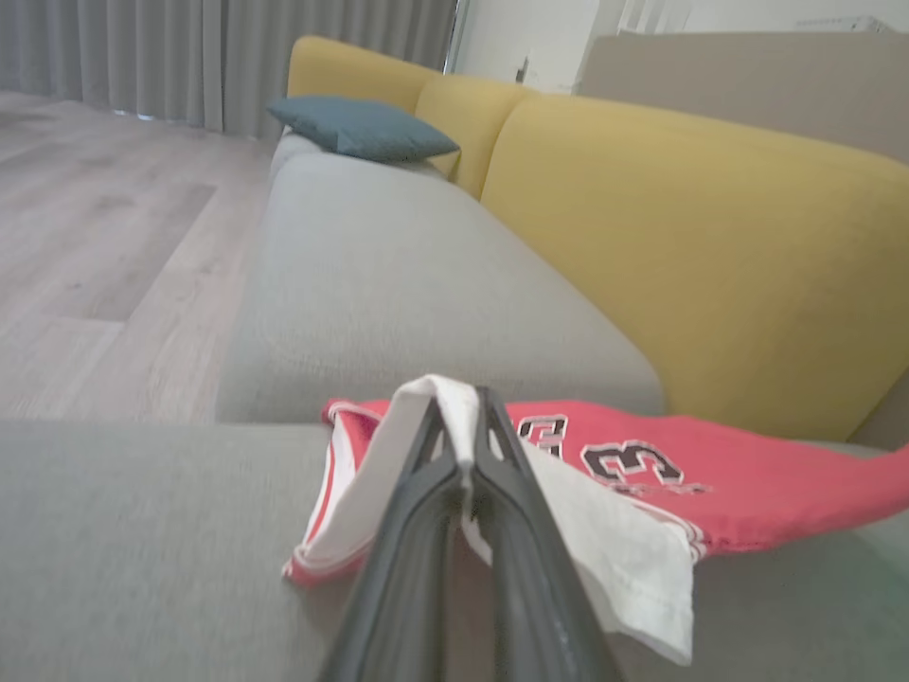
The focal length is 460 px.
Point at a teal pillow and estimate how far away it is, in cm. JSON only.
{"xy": [364, 129], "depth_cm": 139.2}
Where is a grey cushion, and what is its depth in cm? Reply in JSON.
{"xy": [398, 290], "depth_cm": 58.2}
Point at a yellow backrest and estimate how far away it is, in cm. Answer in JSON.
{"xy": [768, 249], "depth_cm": 56.8}
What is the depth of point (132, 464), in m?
0.264
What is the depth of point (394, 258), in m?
0.664
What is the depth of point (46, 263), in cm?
108.6
